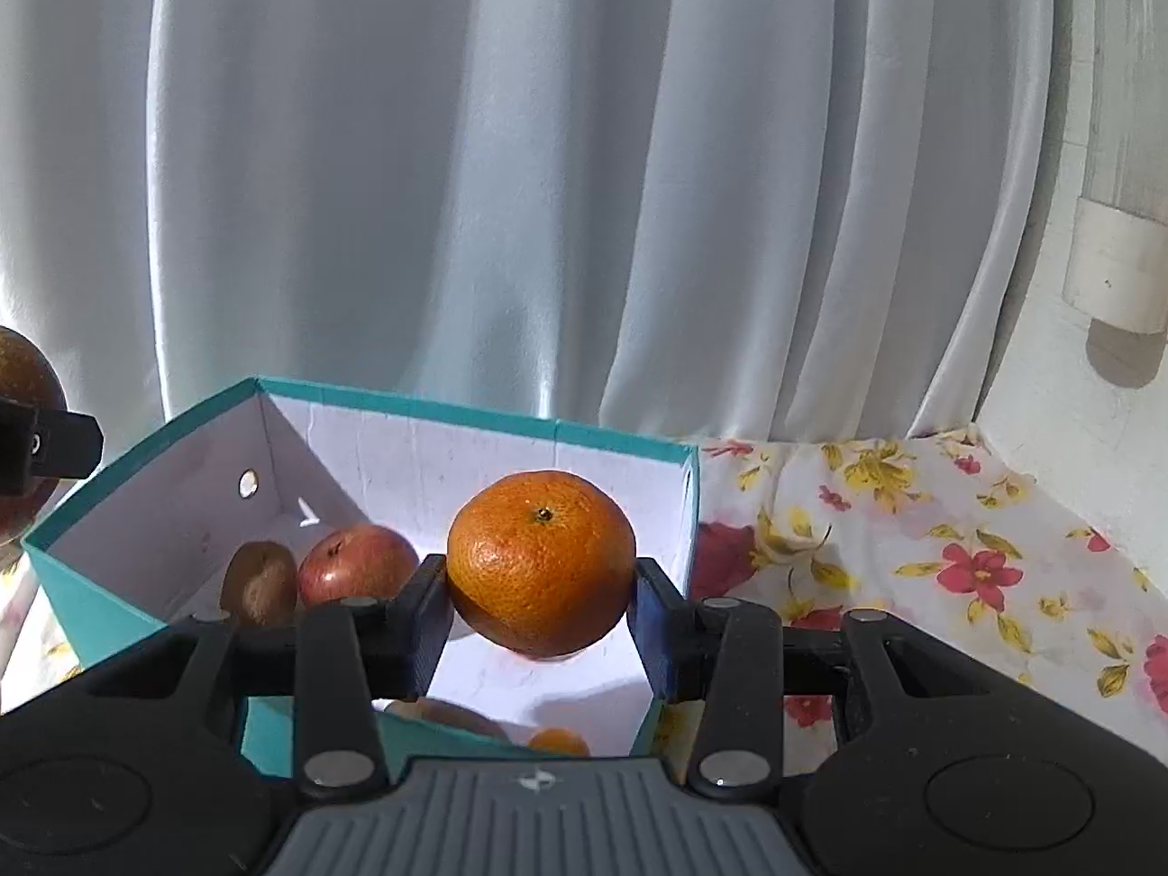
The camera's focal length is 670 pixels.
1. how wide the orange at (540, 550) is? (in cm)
3.7 centimeters
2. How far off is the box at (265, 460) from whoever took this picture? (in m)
0.437 meters
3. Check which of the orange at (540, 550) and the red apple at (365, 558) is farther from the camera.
the red apple
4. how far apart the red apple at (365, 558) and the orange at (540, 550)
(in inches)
9.4 inches
